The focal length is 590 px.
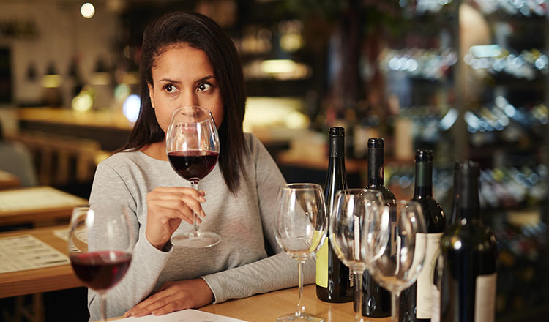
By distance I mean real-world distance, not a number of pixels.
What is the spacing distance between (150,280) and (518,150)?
3.55 m

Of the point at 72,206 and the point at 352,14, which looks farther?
the point at 352,14

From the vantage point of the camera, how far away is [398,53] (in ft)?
14.7

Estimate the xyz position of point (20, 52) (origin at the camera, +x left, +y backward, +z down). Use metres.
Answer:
(4.80, -11.21, -2.06)

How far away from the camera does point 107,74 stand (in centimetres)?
1122

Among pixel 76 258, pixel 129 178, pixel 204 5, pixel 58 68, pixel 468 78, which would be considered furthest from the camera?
pixel 58 68

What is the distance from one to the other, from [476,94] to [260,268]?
2.93m

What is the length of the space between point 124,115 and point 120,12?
4.48m

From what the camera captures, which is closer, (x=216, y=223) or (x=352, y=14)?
(x=216, y=223)

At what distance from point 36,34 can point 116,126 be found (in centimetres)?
572

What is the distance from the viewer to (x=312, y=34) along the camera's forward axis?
4.18 m

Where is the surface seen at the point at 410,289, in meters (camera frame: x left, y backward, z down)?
(-0.25, -1.10, 0.24)

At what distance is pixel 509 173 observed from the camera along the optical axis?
420 centimetres

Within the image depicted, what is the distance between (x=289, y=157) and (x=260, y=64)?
3.95 m

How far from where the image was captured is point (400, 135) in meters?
3.81

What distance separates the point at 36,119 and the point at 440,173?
7.69 metres

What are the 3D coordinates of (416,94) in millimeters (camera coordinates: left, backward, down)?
(-1039, -4344, -491)

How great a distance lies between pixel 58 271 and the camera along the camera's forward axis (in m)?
1.71

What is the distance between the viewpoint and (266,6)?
299 inches

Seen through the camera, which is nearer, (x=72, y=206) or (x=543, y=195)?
(x=72, y=206)

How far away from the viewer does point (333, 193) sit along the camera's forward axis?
1.37 meters

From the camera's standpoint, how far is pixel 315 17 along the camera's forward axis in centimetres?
406

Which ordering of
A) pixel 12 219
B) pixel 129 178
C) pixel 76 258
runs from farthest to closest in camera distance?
pixel 12 219
pixel 129 178
pixel 76 258
